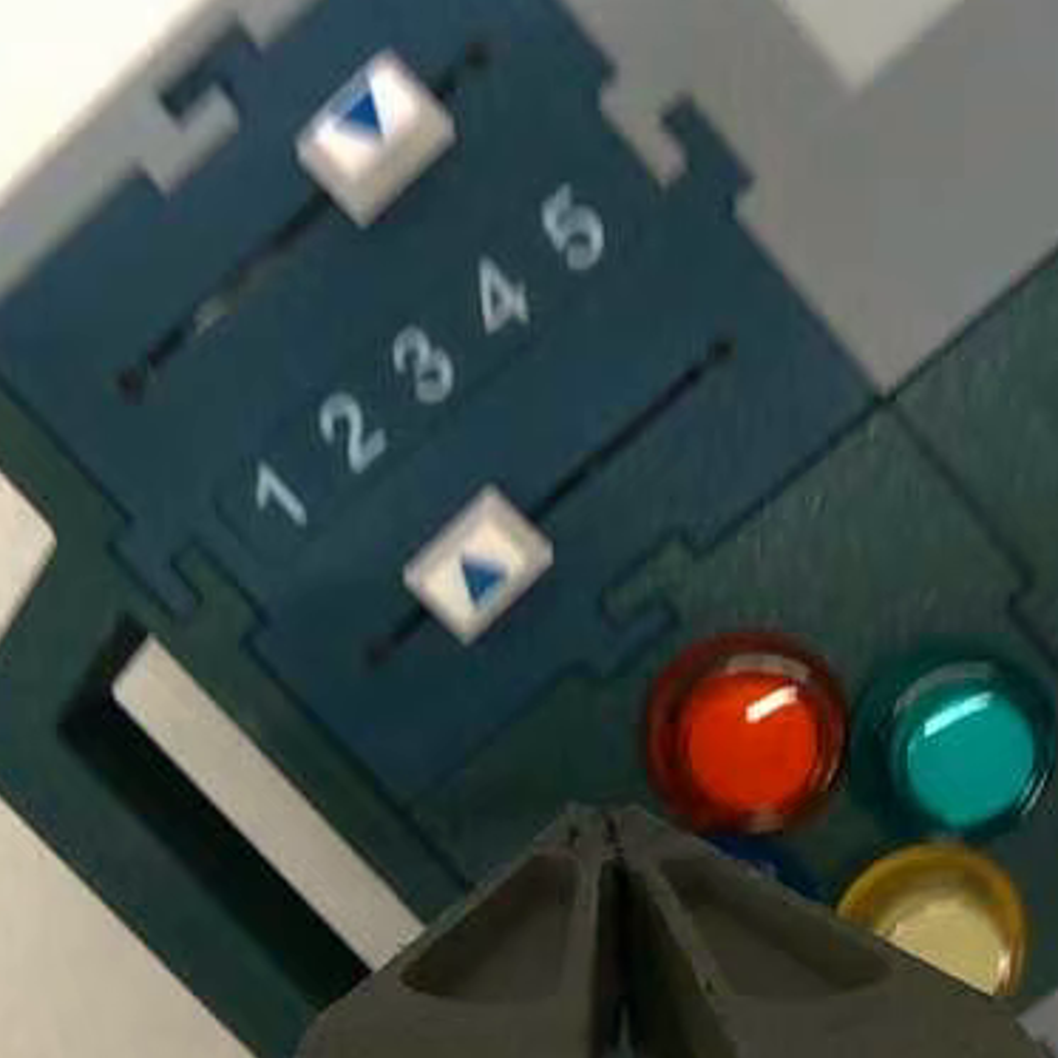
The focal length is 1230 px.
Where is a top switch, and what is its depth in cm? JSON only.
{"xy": [378, 134], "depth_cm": 17.6}
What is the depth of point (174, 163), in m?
0.18
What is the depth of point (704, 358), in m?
0.18
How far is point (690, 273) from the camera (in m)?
0.18
